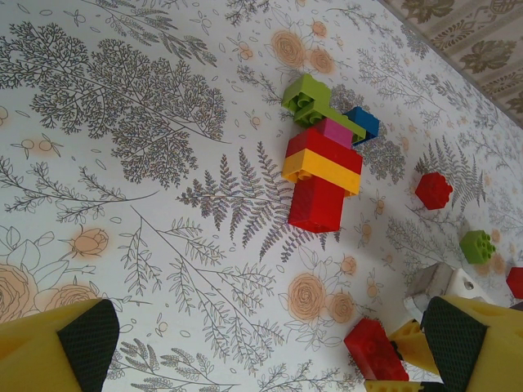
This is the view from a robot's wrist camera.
What's the left-right separation from the fingertips to the green brick near 305,98? No need to be exact. -> 3 centimetres right.
Quick check: the magenta brick near 334,130 or the blue brick near 365,122, which is closer to the claw? -> The magenta brick.
How much do I need to move up or down, in my own frame, to center the gripper on the green brick near 305,98? No need to be exact. -> 3 centimetres up.
Tell me whether the jaws would still fall short of the green brick near 305,98 once pushed 36 centimetres along their axis. Write 1 for yes and 0 for no. -> 0
